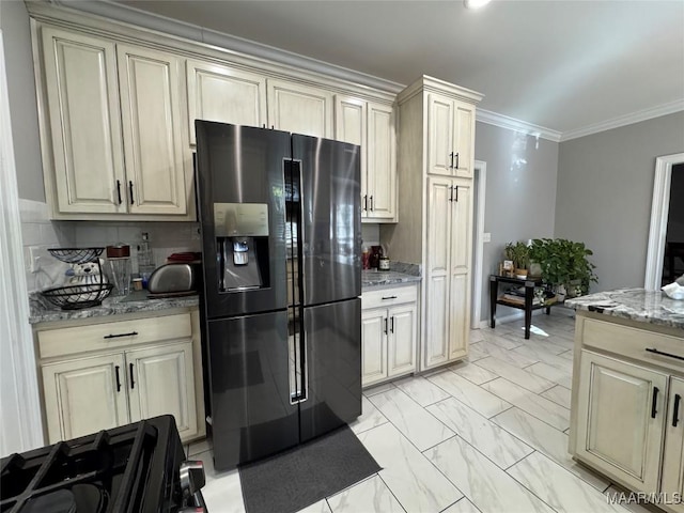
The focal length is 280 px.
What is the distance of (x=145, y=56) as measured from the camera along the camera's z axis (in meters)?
1.65

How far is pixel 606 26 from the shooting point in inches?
75.2

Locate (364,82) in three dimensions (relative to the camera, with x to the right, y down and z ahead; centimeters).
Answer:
(21, -158, 251)

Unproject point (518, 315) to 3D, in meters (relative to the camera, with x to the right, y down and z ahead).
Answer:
(2.53, 0.85, 3.96)

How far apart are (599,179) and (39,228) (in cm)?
561

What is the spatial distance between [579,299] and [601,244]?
3.19 metres

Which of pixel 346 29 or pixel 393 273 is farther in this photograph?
pixel 393 273

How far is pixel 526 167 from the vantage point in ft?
12.5

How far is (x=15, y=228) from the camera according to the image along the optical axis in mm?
1207

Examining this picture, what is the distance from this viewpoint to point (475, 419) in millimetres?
1938

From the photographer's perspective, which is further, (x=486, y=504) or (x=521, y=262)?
(x=521, y=262)

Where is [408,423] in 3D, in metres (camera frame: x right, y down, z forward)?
(0.46, 1.15, 1.91)

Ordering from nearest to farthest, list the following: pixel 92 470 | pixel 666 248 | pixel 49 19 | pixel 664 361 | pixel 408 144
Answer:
pixel 92 470 < pixel 664 361 < pixel 49 19 < pixel 408 144 < pixel 666 248

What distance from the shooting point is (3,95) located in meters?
1.15

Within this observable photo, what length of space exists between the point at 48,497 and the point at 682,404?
1.99 metres

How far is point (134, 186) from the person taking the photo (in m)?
1.69

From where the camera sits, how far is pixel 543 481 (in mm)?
1454

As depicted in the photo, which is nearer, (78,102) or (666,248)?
(78,102)

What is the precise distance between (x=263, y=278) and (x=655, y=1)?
2.92 meters

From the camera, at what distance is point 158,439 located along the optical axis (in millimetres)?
557

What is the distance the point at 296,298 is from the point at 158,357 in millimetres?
834

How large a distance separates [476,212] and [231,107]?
2888mm

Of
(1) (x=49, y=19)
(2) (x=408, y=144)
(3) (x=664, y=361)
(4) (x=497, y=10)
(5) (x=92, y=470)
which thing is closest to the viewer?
(5) (x=92, y=470)
